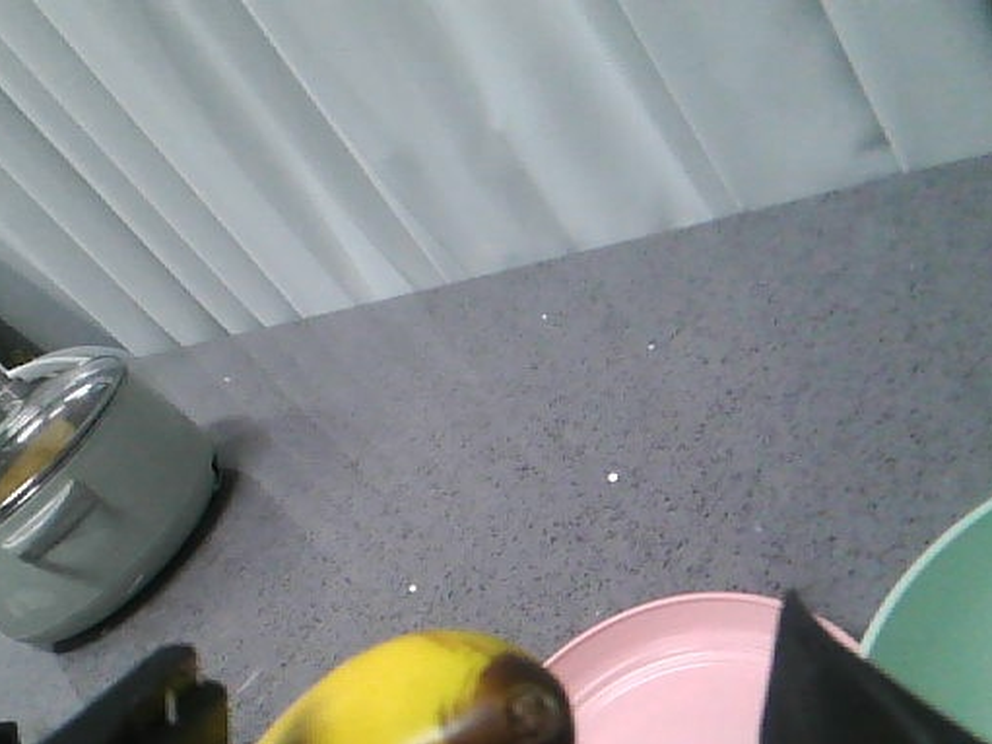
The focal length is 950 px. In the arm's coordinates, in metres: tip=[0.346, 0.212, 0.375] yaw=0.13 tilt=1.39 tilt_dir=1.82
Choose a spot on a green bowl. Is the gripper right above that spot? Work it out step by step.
Green bowl: pixel (987, 630)
Where the gripper would land: (494, 706)
Error right in the picture ≈ 0.059 m
Error up in the picture ≈ 0.136 m
Picture right, in the arm's axes = (cos(yaw), sin(yaw)) = (cos(0.13), sin(0.13)) = (0.992, 0.130)
Picture up, in the arm's axes = (-sin(yaw), cos(yaw)) = (-0.130, 0.992)
Move = error right · picture right + error up · picture up = 0.059 · (0.992, 0.130) + 0.136 · (-0.130, 0.992) = (0.041, 0.143) m
Goal = tip + move = (0.346, 0.212) + (0.041, 0.143) = (0.387, 0.355) m
Length of the move = √(0.041² + 0.143²) = 0.149 m
Lined up (within 0.02 m)? 0.149 ≥ 0.02, so no
